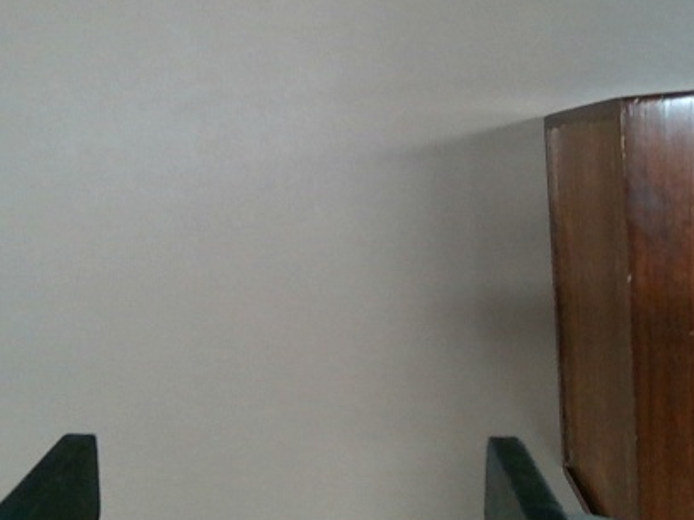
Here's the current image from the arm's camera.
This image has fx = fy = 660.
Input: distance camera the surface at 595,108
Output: Roughly 45.6 centimetres.
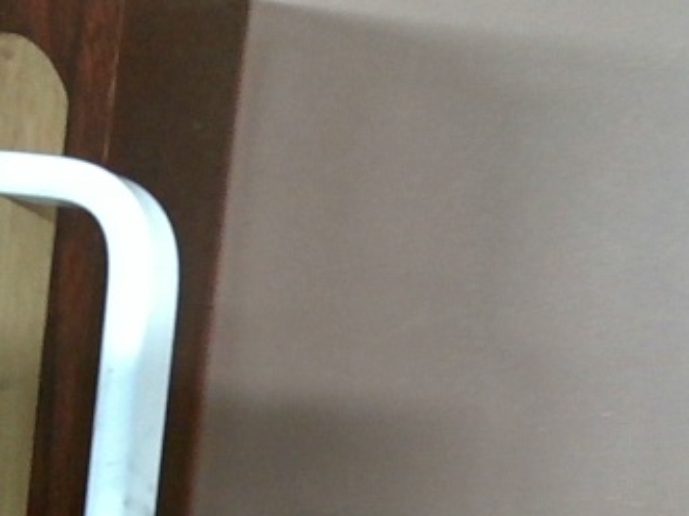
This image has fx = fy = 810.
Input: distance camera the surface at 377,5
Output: Roughly 29.1 centimetres.
